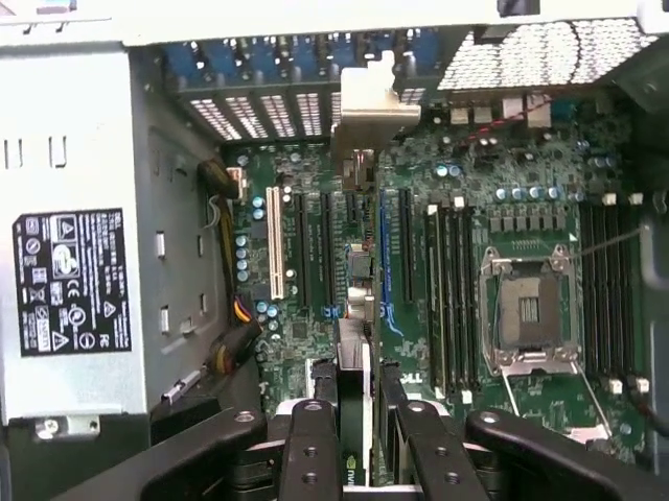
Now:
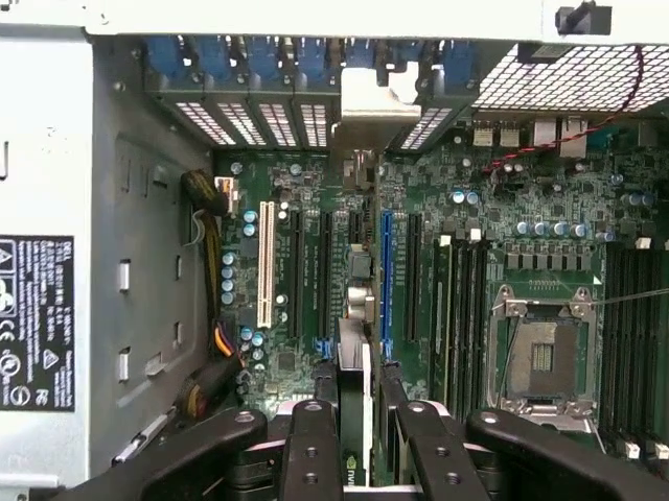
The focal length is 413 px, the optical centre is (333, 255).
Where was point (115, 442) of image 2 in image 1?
[162, 383]
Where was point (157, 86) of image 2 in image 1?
[176, 87]
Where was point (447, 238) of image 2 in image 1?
[434, 207]
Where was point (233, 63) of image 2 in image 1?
[238, 63]
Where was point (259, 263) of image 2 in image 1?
[269, 243]
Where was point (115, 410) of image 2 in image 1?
[161, 356]
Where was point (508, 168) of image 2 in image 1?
[484, 142]
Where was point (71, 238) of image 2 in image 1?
[120, 210]
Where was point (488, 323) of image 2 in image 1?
[478, 282]
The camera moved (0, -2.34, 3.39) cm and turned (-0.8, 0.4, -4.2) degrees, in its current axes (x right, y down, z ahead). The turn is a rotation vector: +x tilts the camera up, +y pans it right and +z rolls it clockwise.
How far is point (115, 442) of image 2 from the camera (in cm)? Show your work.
In image 1: (162, 383)
Lens distortion: small
Without the rotation = (162, 383) rotated by (0.8, -0.4, 4.2) degrees = (151, 364)
Shift in y = 364 - 442 = -78 px
Pixels from centre = 364 - 255 = 109 px
Depth = (focal length · move down - pixels from centre · move ahead) / shift = (413 · (-2.34) - 109 · 3.39) / (-78) = (-966.42 - 369.51) / (-78) = -1335.93 / (-78) = 17.1 cm
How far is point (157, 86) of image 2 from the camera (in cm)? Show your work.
In image 1: (176, 87)
Lens distortion: small
Without the rotation = (176, 87) rotated by (0.8, -0.4, 4.2) degrees = (185, 69)
Shift in x = 185 - 157 = 28 px
Pixels from centre = 185 - 333 = -148 px
Depth = (focal length · move right - pixels from centre · move ahead) / shift = (413 · 0 - (-148) · 3.39) / 28 = (0 - (-501.72)) / 28 = 501.72 / 28 = 17.9 cm
